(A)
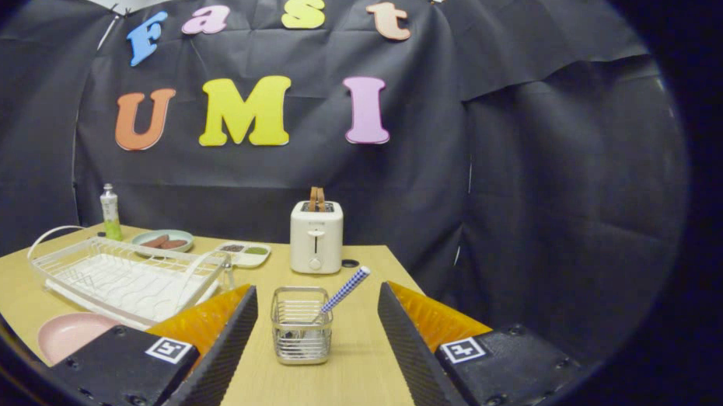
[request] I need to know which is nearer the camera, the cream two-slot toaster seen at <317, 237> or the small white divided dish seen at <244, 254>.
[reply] The cream two-slot toaster.
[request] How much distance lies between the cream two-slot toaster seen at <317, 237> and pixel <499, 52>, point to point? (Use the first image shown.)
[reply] 94.8 centimeters.
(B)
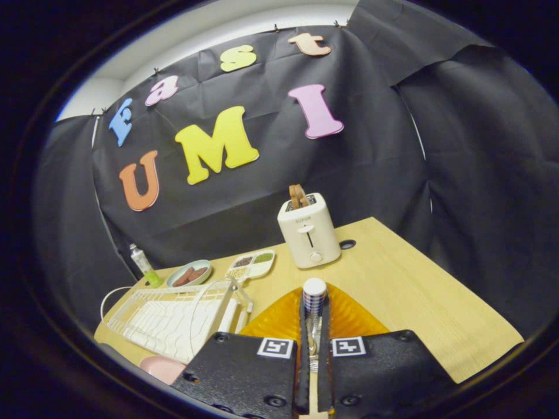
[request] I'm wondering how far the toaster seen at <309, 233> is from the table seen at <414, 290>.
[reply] 26.1 centimeters.
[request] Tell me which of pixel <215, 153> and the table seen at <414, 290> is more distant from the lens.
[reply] Pixel <215, 153>.
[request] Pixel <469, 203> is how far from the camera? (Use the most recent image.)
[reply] 42.9 centimeters.
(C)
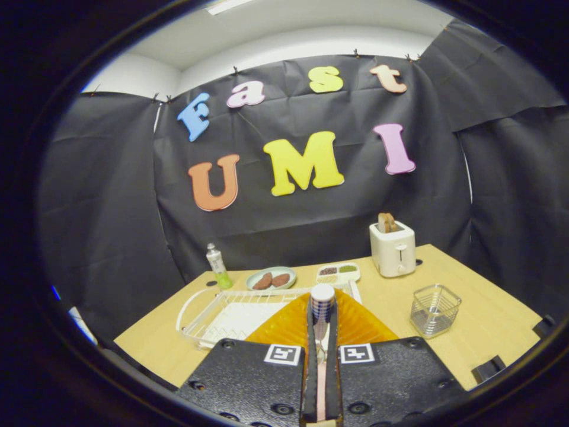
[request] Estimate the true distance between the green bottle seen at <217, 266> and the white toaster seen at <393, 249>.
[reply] 62.7 centimeters.
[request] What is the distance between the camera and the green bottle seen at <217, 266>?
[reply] 68.2 centimeters.
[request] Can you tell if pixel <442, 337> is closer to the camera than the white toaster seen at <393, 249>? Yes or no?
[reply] Yes.
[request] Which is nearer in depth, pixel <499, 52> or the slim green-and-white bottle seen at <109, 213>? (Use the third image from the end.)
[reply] The slim green-and-white bottle seen at <109, 213>.
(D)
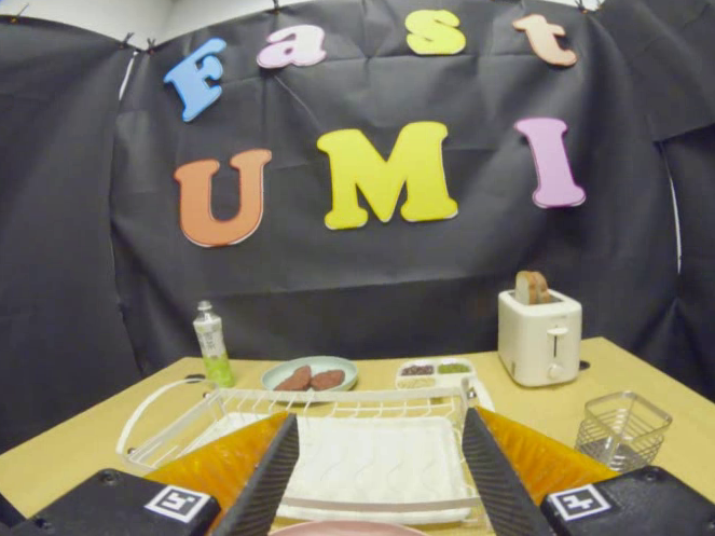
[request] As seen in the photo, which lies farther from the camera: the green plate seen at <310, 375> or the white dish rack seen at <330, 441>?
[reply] The green plate.
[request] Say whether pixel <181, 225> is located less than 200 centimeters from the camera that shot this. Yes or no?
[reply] Yes.
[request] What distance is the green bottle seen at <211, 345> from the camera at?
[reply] 65.2 centimeters.
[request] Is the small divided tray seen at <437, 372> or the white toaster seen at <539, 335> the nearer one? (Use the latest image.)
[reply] The white toaster.
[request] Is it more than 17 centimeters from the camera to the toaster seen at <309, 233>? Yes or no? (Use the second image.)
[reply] Yes.
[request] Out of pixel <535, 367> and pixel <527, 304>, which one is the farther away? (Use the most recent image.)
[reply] Pixel <527, 304>.
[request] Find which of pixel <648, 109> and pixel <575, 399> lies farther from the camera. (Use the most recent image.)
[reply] Pixel <648, 109>.
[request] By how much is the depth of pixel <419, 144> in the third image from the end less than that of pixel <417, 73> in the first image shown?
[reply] 28.0 centimeters.
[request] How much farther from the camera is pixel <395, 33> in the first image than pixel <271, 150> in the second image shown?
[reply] 12.9 centimeters.
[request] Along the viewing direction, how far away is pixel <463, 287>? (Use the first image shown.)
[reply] 94.0 centimeters.
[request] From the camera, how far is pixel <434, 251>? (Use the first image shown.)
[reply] 103.0 centimeters.
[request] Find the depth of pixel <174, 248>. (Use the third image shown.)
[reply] 99.3 centimeters.
